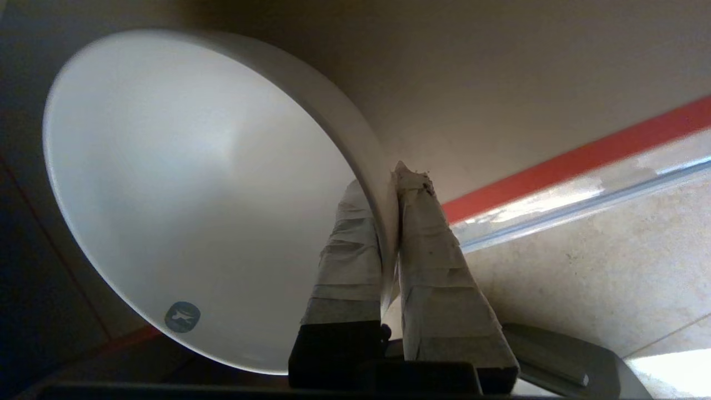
Q1. Of the two, the spot at pixel (480, 271) and the spot at pixel (538, 365), which one is farther back?
A1. The spot at pixel (480, 271)

Q2. Who's farther from the camera here, the spot at pixel (51, 20) or the spot at pixel (522, 259)?
A2. The spot at pixel (522, 259)

Q3. Any idea how far the spot at pixel (51, 20) is from the spot at pixel (538, 365), in centimetres? Round it.
A3. 60 cm

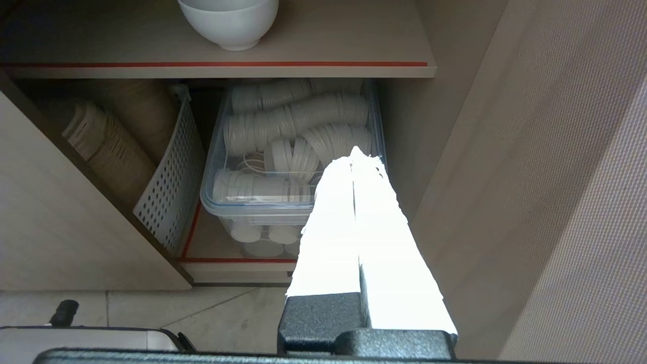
Q4. Of the two, the spot at pixel (552, 188) and the spot at pixel (82, 216), which one is farther back?
A4. The spot at pixel (82, 216)

Q5. Who's farther from the camera here, the spot at pixel (165, 23) or the spot at pixel (124, 177)?
A5. The spot at pixel (124, 177)

Q6. Any idea how far the spot at pixel (165, 23) is from the spot at pixel (255, 214), in centimetres? Round it.
A6. 29 cm

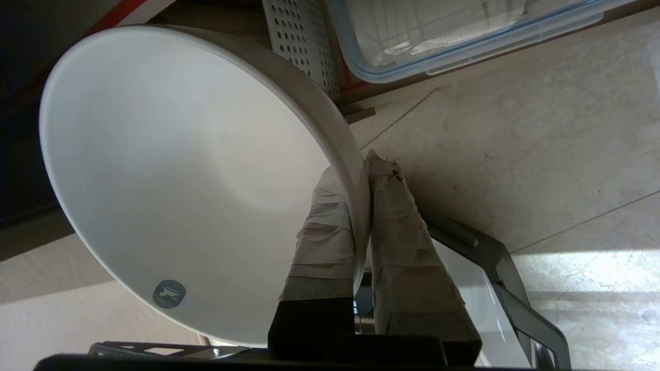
Q7. Of the two, the spot at pixel (428, 139) and the spot at pixel (537, 103), which one is farther back?
A7. The spot at pixel (428, 139)

Q8. Who's farther from the camera here, the spot at pixel (550, 45) or the spot at pixel (407, 105)?
A8. The spot at pixel (407, 105)

Q9. Any idea how far the spot at pixel (462, 72) is from the spot at pixel (428, 139), in centimetres? Round it.
A9. 17 cm

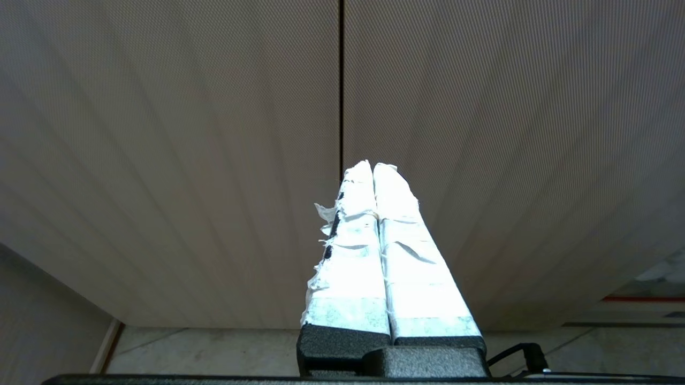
Q10. Of the two, the spot at pixel (457, 179) and the spot at pixel (564, 266), which one is farther back?
A10. The spot at pixel (564, 266)

Q11. Who's farther from the camera here, the spot at pixel (578, 121) or the spot at pixel (656, 175)?
A11. The spot at pixel (656, 175)

Q12. Any idea how far the spot at pixel (578, 121) is from the spot at pixel (656, 175), in centimetres? Round it.
A12. 12 cm

